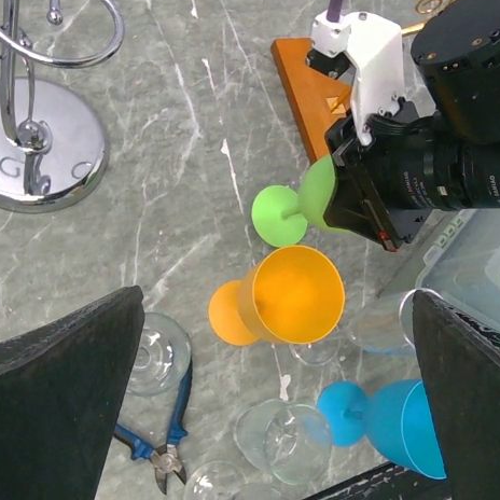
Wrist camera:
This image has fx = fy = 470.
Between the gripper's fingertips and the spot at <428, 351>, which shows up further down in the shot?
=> The spot at <428, 351>
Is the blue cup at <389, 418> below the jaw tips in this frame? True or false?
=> True
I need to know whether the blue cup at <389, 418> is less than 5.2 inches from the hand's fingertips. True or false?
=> False
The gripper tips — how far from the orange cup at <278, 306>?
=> 13 inches
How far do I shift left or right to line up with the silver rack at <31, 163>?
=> 10 inches to the left
